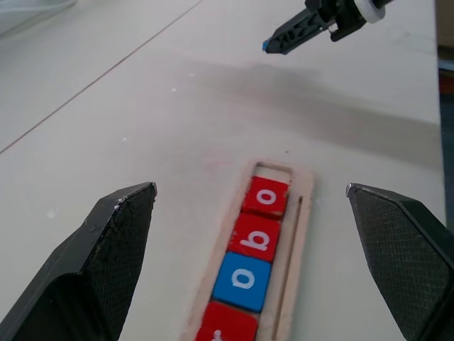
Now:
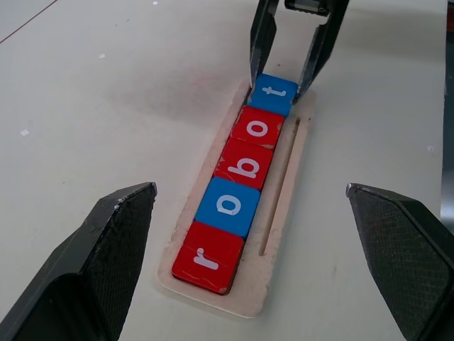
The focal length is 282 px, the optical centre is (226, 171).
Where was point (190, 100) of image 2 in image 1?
[202, 172]
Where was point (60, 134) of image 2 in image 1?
[81, 208]
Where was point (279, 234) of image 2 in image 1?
[292, 308]
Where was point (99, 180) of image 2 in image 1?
hidden
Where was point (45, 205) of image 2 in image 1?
hidden
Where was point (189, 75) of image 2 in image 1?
[200, 148]
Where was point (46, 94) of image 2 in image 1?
[69, 169]
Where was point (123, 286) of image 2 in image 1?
on the gripper
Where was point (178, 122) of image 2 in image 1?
[191, 194]
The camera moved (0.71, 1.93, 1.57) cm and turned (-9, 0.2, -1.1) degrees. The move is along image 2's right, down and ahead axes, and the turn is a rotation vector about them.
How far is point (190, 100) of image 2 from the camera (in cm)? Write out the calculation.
Match in image 1: (202, 172)
Lens distortion: small
With the camera's turn undone = (202, 172) rotated by (9, -0.2, 1.1) degrees = (201, 127)
Parallax in y = 127 - 100 = 27 px
Pixels from centre = 127 - 171 = -44 px
Depth = (focal length * move down - pixels from centre * move ahead) / parallax = (282 * 1.93 - (-44) * 1.57) / 27 = (544.26 - (-69.08)) / 27 = 613.34 / 27 = 22.7 cm
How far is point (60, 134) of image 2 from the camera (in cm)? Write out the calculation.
Match in image 1: (81, 208)
Lens distortion: small
With the camera's turn undone = (81, 208) rotated by (9, -0.2, 1.1) degrees = (81, 161)
Parallax in y = 161 - 134 = 27 px
Pixels from centre = 161 - 171 = -10 px
Depth = (focal length * move down - pixels from centre * move ahead) / parallax = (282 * 1.93 - (-10) * 1.57) / 27 = (544.26 - (-15.7)) / 27 = 559.96 / 27 = 20.7 cm
